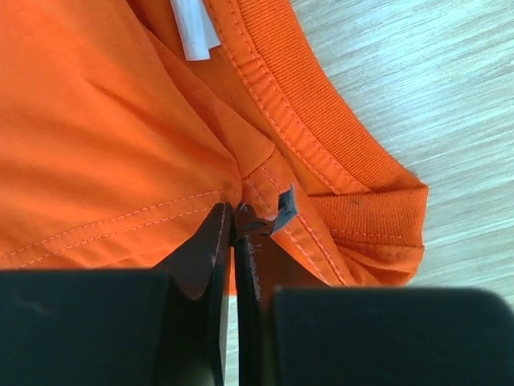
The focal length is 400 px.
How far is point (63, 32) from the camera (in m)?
0.137
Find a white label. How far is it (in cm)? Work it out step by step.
Position in the image: (199, 37)
Edges: (176, 22), (207, 13)
Span in pixels = sqrt((207 - 176)^2 + (22 - 13)^2) = 32 px
Physical span: about 1.1 cm
Depth = focal length * physical span / span in pixels = 400 * 1.1 / 32 = 13.8 cm
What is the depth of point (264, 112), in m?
0.149
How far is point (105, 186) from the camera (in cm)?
15.9
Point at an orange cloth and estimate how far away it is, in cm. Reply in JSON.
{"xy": [75, 144], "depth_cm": 15.5}
